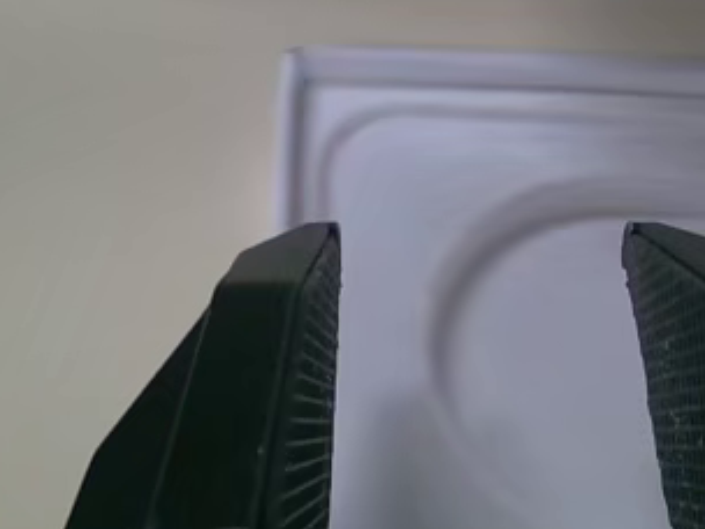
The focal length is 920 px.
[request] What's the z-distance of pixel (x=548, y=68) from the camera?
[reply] 17.1 centimeters, roughly.
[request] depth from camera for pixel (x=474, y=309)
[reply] The camera is 14.6 centimeters from pixel (x=474, y=309).
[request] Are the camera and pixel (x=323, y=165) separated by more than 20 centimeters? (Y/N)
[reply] N
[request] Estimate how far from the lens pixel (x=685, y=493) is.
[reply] Approximately 8.1 centimeters.
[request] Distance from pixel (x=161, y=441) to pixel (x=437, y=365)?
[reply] Around 7.8 centimeters, point to point.
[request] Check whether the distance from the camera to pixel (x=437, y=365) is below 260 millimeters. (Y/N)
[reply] Y
